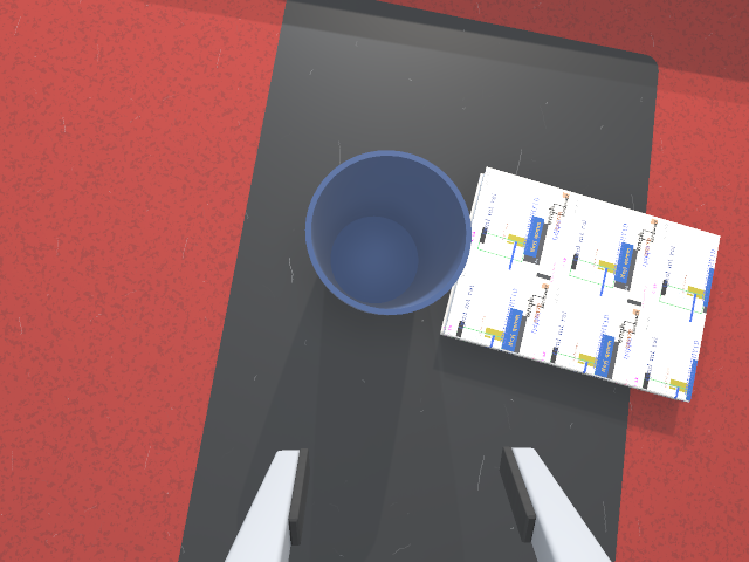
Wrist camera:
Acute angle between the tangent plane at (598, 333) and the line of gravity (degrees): 90
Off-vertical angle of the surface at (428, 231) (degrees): 7
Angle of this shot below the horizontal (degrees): 82
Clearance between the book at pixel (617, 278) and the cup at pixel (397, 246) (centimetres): 2.5
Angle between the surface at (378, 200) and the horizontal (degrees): 83
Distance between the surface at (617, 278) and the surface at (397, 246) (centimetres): 17.2
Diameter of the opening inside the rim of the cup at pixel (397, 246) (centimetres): 8.8
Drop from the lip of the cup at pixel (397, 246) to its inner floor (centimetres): 10.3
